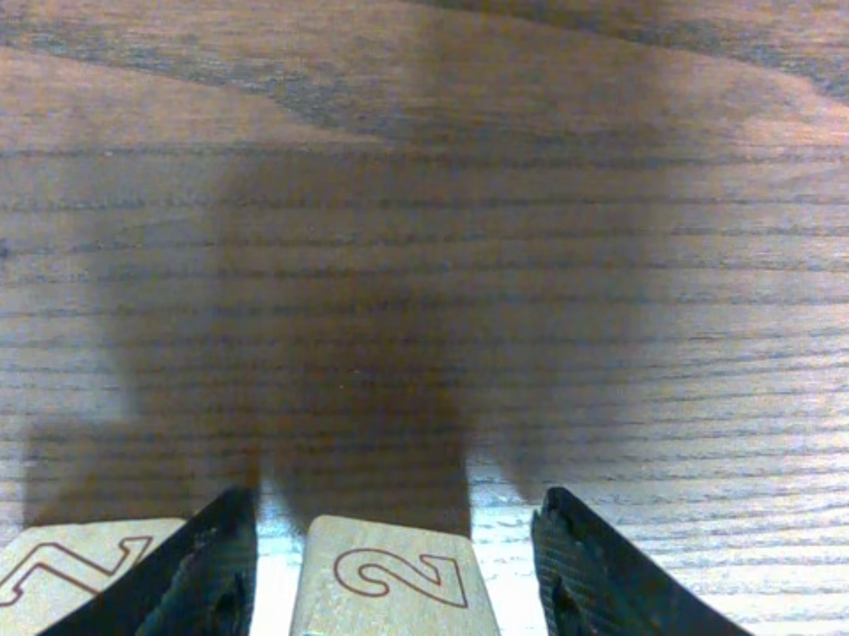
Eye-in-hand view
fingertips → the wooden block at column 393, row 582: 1.1 centimeters
